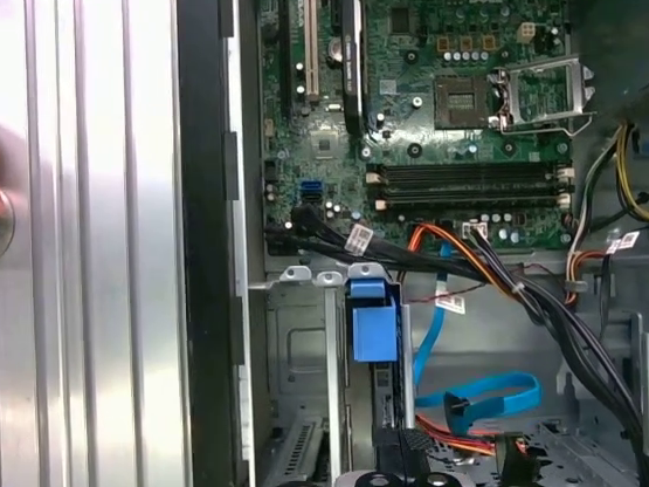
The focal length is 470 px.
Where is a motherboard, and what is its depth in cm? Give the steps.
Pixel: (394, 124)
Endpoints: (263, 118), (549, 118)
Size in the image = 549 − 263 = 286 px
Real size ≈ 22.0 cm
Distance = focal length × real size / size in the image = 470 × 22.0 / 286 = 36.2 cm
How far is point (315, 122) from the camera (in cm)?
36.5
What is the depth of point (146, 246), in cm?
38.4
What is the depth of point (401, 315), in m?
0.24
